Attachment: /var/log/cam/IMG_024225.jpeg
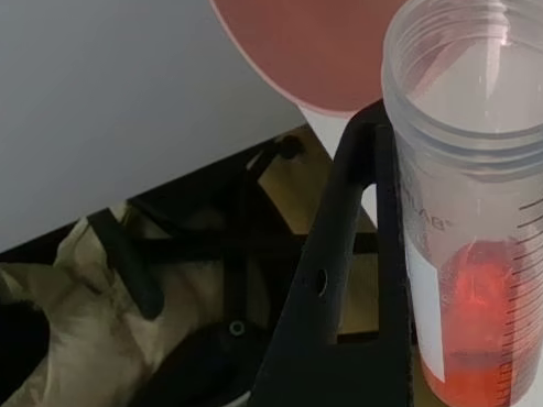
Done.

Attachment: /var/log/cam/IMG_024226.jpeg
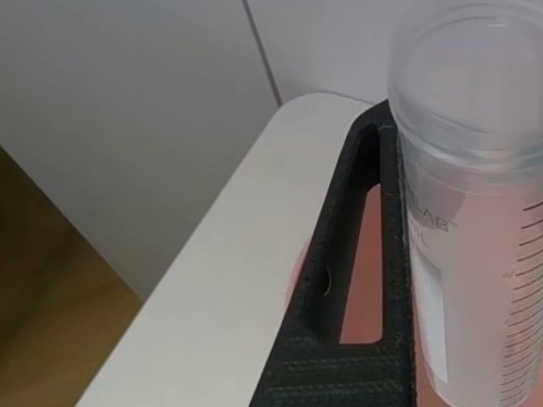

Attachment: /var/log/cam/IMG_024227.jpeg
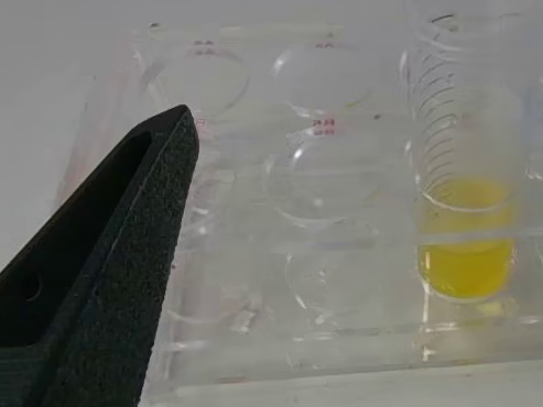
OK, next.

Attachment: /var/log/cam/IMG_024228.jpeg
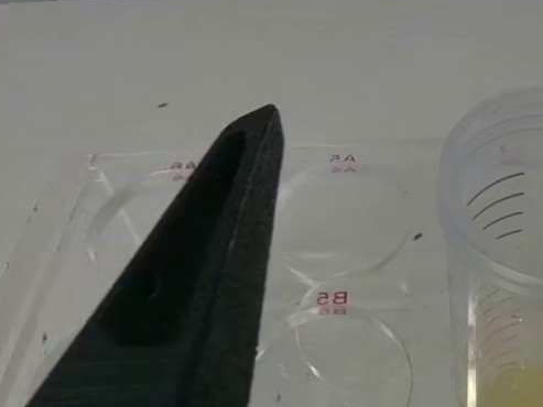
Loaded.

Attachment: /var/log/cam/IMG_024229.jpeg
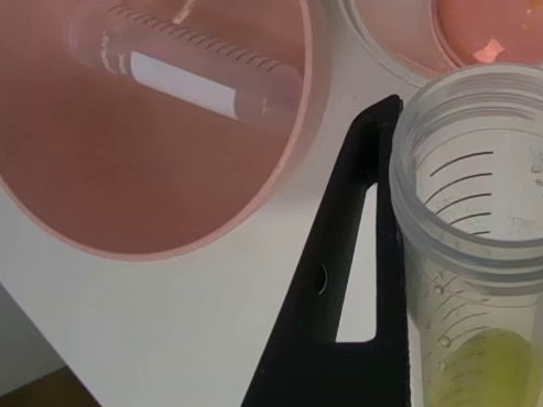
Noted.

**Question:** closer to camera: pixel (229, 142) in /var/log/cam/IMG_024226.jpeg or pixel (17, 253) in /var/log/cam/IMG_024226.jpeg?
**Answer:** Pixel (229, 142) in /var/log/cam/IMG_024226.jpeg.

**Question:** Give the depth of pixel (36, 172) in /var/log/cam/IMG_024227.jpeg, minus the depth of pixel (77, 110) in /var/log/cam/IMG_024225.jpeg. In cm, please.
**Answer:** -27.9 cm.

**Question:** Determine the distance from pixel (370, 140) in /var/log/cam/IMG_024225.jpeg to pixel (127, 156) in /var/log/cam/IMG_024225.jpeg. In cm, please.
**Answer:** 62.5 cm.

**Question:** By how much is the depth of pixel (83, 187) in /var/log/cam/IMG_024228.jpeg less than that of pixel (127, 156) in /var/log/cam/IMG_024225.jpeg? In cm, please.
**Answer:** 43.8 cm.

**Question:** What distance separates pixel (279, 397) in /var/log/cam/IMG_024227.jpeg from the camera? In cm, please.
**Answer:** 23.1 cm.

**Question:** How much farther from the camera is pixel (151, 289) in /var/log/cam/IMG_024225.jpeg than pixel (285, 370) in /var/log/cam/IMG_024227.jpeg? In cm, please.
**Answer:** 83.8 cm.

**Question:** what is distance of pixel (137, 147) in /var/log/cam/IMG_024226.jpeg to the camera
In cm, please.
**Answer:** 67.1 cm.

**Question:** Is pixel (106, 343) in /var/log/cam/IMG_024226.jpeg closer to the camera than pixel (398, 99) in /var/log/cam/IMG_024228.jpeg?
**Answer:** No.

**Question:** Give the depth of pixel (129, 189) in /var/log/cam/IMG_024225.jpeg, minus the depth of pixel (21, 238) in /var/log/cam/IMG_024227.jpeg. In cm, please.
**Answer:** 52.1 cm.

